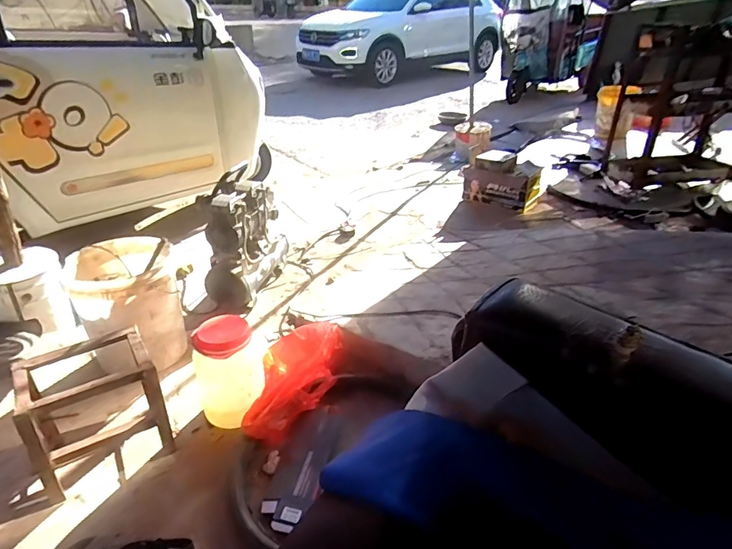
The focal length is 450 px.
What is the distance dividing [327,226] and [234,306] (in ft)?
2.503

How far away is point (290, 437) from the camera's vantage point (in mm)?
1167

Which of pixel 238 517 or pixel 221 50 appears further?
pixel 221 50

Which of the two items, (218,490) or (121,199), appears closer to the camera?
(218,490)

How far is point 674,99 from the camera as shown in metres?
2.186

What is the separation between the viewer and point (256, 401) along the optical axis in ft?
3.919

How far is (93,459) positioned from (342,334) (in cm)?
72.5

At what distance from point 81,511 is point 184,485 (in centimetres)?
22.6

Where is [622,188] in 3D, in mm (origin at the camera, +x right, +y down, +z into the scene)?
(1372, -461, 2417)

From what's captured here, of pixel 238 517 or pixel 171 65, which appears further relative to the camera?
pixel 171 65

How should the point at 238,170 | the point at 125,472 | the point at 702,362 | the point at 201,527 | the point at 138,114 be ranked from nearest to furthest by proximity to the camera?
the point at 702,362 → the point at 201,527 → the point at 125,472 → the point at 238,170 → the point at 138,114

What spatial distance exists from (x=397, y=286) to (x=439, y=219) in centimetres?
77.2

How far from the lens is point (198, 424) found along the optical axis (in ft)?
3.949

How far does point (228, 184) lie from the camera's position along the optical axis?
5.347ft

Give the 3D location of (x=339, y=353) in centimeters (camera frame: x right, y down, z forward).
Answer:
(-8.2, 24.9, 142.2)

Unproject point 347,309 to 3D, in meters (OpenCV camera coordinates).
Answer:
(-0.068, 0.125, 1.632)

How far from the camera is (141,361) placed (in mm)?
1072

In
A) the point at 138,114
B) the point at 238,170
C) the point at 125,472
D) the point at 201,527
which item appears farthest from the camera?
the point at 138,114

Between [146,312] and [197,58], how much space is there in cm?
157.4

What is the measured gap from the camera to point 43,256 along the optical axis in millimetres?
1716

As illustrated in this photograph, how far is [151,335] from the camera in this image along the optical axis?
1359mm

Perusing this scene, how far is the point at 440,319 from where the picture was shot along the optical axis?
1.394 meters

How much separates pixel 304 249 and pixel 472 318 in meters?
1.460
